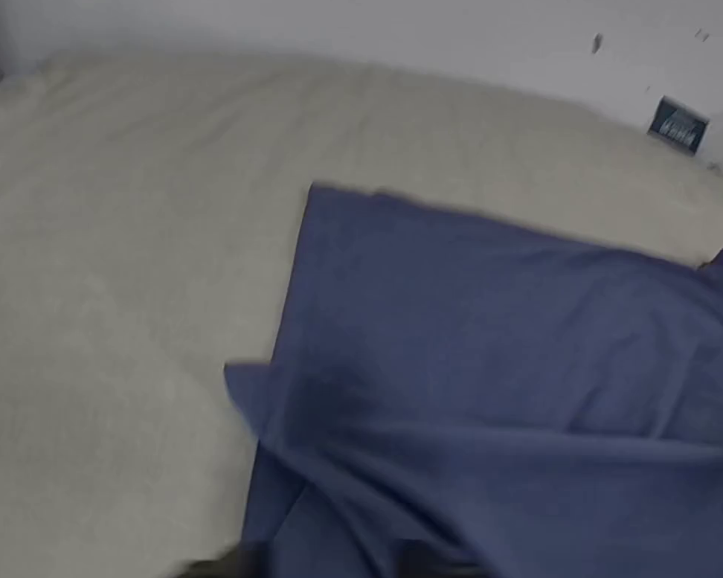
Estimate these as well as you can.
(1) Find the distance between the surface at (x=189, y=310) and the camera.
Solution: 258 mm
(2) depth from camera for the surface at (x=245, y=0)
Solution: 821 mm
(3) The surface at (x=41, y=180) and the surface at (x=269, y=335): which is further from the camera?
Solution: The surface at (x=41, y=180)
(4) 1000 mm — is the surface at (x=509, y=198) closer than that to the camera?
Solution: Yes
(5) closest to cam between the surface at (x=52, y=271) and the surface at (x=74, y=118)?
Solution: The surface at (x=52, y=271)
